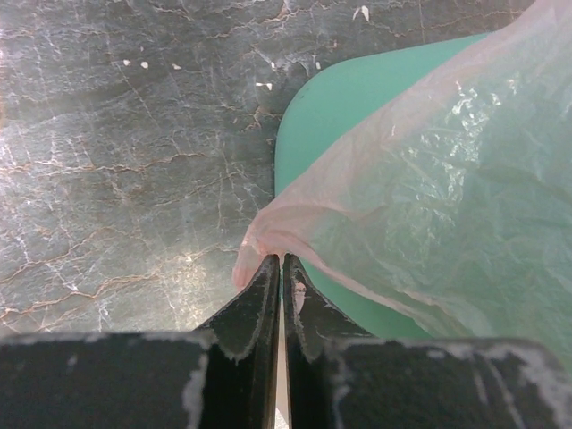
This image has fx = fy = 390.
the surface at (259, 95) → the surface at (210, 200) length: 5.9 cm
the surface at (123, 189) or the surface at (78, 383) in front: The surface at (78, 383)
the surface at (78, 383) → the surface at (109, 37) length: 16.2 cm
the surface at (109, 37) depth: 15.7 cm
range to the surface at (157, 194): 18.3 cm
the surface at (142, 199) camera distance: 18.0 cm
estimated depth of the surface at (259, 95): 19.6 cm
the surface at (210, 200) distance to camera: 19.7 cm
